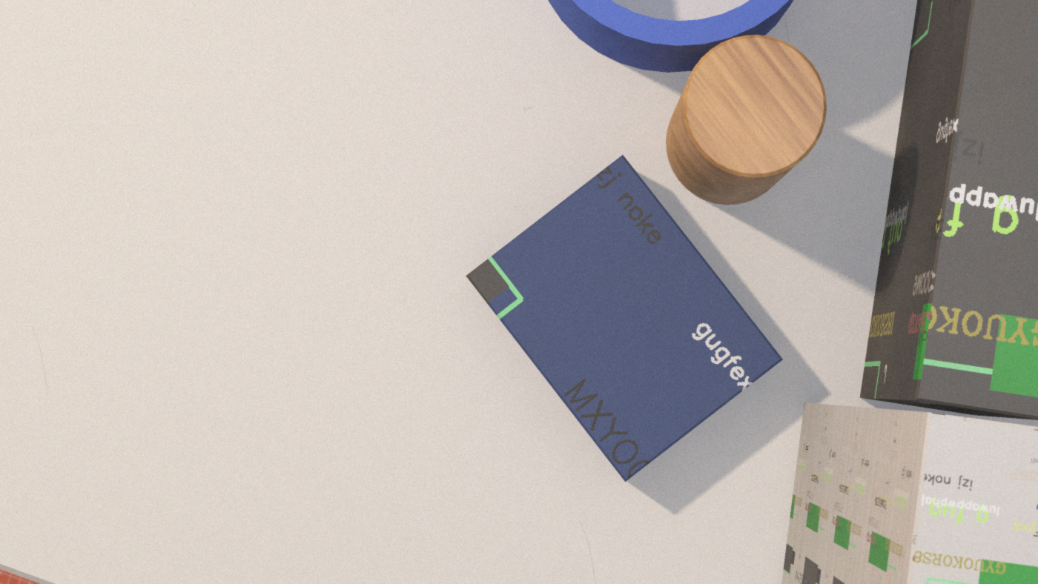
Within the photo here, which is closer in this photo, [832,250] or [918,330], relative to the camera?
[918,330]

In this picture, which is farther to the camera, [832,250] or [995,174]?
[832,250]

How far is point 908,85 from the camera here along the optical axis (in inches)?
23.35

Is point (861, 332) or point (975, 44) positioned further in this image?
point (861, 332)

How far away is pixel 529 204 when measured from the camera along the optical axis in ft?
1.974

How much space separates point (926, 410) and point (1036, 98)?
12.7cm

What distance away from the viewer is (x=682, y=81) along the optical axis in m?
0.603

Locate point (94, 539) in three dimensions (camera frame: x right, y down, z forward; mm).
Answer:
(-137, 80, 599)

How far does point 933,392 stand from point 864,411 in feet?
0.114

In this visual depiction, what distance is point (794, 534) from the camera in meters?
0.579

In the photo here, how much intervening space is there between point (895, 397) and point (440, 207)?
6.34 inches

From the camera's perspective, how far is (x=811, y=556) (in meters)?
0.537

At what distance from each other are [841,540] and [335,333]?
191mm

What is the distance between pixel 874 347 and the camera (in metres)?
0.582

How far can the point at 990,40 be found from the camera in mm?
509

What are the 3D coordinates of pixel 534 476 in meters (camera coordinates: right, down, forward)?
(0.005, 0.060, 0.597)

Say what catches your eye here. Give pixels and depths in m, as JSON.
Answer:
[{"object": "cylinder", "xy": [745, 119], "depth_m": 0.520}]

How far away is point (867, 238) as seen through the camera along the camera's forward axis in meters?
0.599
